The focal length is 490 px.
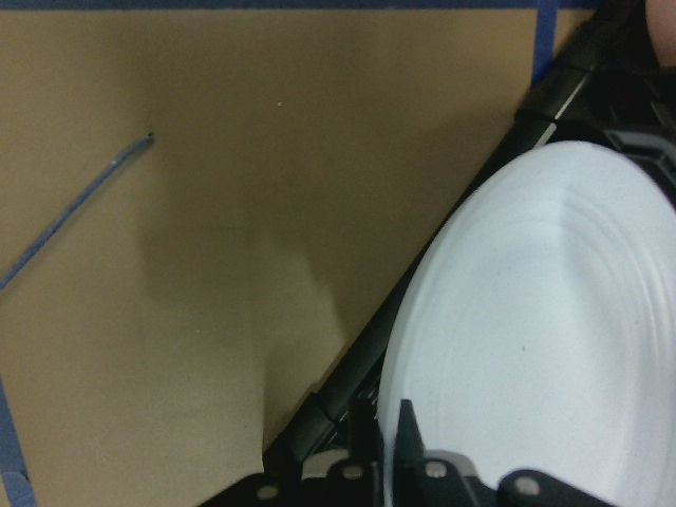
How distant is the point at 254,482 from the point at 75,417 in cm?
14.0

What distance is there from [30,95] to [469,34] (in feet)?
0.590

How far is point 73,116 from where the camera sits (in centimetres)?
18.2

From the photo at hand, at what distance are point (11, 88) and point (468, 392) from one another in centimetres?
20.6

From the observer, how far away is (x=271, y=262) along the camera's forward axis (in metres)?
0.215

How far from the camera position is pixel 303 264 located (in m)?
0.219

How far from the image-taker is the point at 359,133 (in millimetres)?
213

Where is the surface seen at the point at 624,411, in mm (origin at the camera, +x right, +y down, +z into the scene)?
(135, 76, 233)

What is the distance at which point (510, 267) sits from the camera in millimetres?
203

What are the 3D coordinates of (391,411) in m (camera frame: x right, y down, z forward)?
(0.014, 0.047, 0.145)

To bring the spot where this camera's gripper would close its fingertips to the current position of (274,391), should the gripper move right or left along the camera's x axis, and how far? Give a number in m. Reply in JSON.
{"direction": "left", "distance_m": 0.044}

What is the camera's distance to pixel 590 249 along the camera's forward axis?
21.8cm

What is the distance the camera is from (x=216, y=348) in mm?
216

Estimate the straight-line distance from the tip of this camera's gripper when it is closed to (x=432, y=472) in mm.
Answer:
50

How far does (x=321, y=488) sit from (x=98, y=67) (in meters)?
0.165

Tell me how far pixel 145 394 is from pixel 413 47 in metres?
0.191

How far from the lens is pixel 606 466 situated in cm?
22.8

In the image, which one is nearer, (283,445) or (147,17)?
(147,17)

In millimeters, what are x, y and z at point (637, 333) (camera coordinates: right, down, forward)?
(140, 38, 232)

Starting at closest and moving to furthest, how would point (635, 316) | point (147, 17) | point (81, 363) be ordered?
point (147, 17) < point (81, 363) < point (635, 316)

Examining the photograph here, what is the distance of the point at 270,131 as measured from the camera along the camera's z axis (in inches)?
8.00

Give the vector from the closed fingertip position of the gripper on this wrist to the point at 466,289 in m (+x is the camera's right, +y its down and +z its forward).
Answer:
(0.038, -0.043, 0.036)

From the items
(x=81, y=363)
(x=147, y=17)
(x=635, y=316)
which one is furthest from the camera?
(x=635, y=316)

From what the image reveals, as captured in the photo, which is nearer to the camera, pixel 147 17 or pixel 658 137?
pixel 147 17

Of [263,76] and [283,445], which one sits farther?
[283,445]

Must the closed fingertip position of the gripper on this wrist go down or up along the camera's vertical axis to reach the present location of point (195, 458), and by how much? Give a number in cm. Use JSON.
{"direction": "down", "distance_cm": 3.7}

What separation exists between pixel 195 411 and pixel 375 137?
5.77 inches
